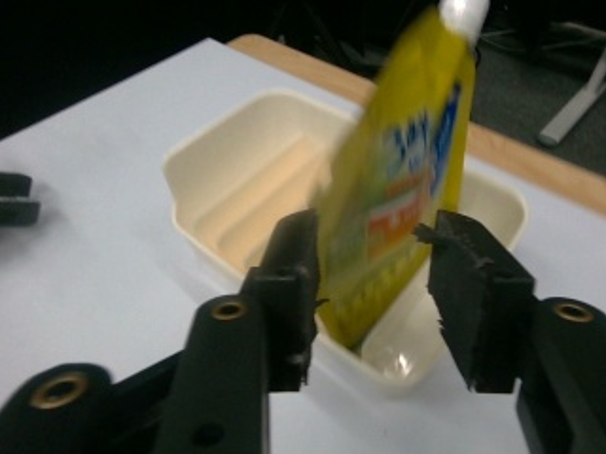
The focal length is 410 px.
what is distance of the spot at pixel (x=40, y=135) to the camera 499 mm
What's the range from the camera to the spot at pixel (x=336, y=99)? 500 mm
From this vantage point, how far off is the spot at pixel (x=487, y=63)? 1711 mm
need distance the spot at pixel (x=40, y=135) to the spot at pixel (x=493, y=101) 1522 mm
